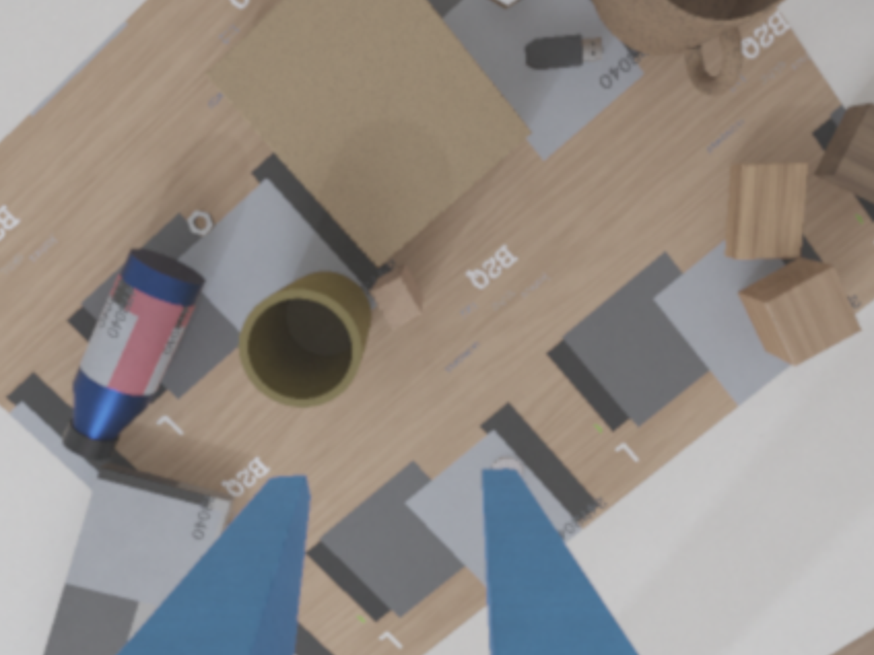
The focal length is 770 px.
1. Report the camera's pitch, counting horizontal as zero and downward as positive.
Around 79°
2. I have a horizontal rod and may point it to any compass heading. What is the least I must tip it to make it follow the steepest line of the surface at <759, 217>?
Around 0°
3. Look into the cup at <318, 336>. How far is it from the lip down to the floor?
Around 92 millimeters
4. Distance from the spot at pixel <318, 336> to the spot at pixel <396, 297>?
Around 85 millimeters
